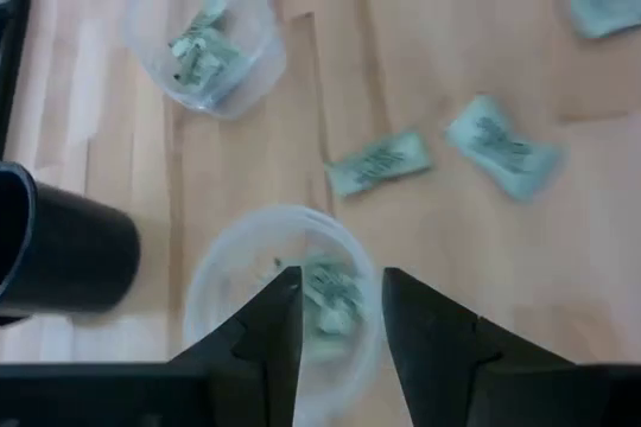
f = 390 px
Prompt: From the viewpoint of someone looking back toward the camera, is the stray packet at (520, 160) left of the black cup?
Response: Yes.

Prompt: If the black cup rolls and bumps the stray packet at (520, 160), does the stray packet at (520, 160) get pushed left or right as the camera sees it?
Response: Right.

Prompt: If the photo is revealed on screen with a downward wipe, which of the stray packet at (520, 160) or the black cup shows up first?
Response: The stray packet.

